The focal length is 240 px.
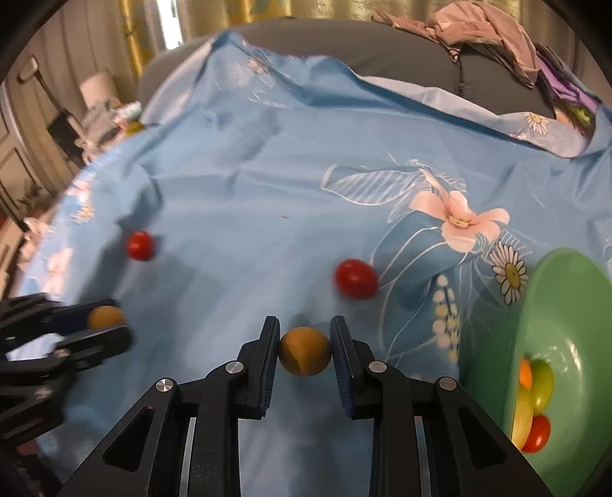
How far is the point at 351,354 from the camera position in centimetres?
8.6

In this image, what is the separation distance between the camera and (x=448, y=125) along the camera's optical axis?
12.39 inches

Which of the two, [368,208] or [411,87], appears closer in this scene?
[368,208]

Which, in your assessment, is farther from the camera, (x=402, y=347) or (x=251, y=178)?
(x=251, y=178)

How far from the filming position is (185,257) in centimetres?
18.8

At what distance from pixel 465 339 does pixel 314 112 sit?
387mm

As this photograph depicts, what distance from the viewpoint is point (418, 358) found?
0.364 ft

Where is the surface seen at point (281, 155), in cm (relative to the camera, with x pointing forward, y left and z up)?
(23.4, 2.5, 11.4)

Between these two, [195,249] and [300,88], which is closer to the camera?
[195,249]

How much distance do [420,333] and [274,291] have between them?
0.332 feet

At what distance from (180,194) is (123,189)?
4.34 inches

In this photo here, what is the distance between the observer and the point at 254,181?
20.4cm

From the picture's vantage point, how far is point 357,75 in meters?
0.309

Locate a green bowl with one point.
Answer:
[565,306]

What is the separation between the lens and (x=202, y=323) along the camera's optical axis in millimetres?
154

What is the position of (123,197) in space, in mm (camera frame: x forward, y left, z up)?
(208, 212, 76)

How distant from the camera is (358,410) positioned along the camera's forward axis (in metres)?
0.065

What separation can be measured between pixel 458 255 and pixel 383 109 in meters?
0.360
